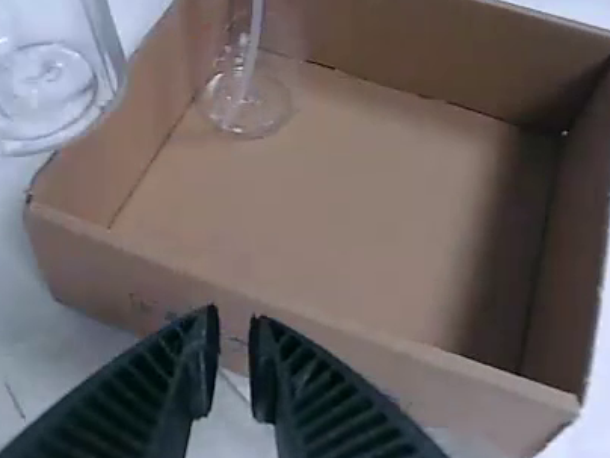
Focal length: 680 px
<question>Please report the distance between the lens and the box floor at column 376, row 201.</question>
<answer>approx. 271 mm</answer>
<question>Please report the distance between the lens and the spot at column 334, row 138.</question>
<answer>approx. 288 mm</answer>
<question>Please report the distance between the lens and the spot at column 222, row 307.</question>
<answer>approx. 194 mm</answer>
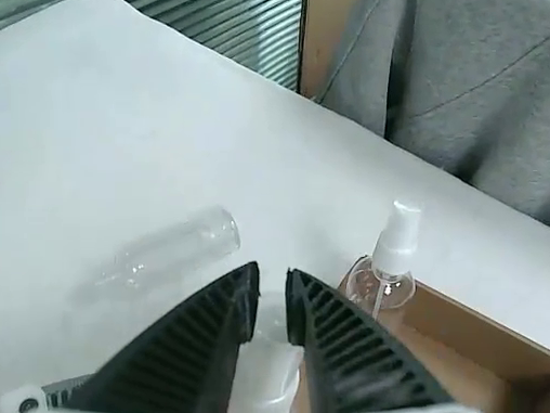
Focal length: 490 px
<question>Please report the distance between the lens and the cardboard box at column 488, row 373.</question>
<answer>approx. 355 mm</answer>
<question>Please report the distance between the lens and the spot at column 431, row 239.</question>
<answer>approx. 440 mm</answer>
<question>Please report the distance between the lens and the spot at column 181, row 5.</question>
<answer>approx. 913 mm</answer>
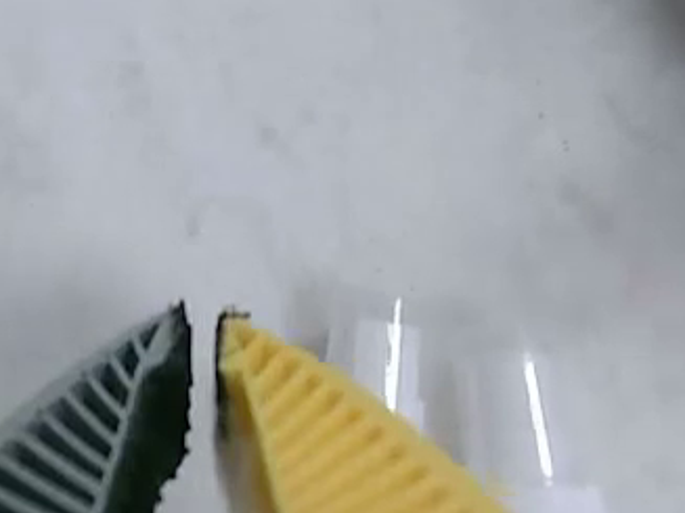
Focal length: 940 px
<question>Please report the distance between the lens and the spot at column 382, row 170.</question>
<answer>approx. 180 mm</answer>
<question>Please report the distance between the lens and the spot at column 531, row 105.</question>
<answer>approx. 184 mm</answer>
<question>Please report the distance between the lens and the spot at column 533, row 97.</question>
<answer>approx. 185 mm</answer>
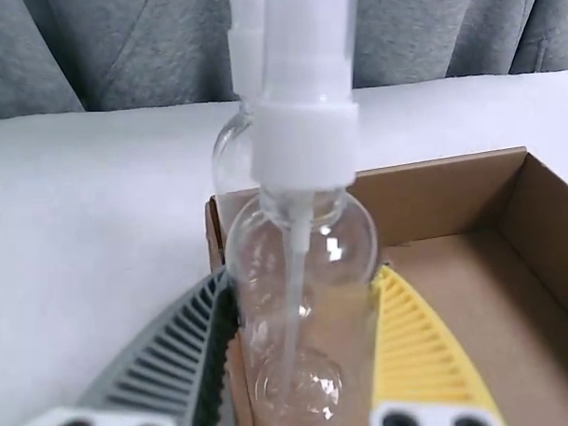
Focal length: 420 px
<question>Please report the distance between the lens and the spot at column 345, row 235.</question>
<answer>approx. 103 mm</answer>
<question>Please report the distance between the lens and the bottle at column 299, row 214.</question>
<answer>approx. 96 mm</answer>
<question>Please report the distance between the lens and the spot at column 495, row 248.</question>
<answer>approx. 230 mm</answer>
